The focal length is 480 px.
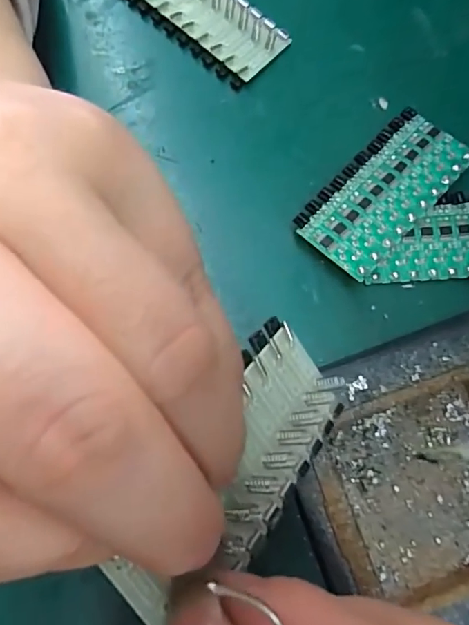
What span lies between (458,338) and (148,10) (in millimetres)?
195

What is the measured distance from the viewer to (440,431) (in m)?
0.19

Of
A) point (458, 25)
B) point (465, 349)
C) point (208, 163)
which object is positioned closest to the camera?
point (465, 349)

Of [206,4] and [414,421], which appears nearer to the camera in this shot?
[414,421]

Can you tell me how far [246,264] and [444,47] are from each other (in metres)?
0.14

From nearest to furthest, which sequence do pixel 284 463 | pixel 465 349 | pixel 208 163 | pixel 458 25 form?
1. pixel 284 463
2. pixel 465 349
3. pixel 208 163
4. pixel 458 25

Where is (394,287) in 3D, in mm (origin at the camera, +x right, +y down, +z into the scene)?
(65, -10, 197)

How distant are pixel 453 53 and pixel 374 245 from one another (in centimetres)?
11.4

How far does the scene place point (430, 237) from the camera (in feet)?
0.65

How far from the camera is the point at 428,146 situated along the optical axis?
8.00 inches

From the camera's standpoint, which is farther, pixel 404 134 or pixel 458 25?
pixel 458 25

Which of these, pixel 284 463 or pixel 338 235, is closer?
pixel 284 463

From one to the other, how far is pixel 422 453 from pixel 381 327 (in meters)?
0.05

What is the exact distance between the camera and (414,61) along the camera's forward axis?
221mm

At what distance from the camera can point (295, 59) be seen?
0.22 metres

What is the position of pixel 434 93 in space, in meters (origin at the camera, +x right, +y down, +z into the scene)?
(0.092, -0.101, 0.217)

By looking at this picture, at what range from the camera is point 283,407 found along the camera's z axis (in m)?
0.14

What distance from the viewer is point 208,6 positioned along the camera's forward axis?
8.38 inches

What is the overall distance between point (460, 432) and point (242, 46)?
18.6cm

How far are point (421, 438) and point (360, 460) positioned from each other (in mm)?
25

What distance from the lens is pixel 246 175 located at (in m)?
0.20

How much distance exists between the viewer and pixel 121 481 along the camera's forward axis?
0.06 m

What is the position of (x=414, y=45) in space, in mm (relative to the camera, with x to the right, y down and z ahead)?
(85, -126, 223)
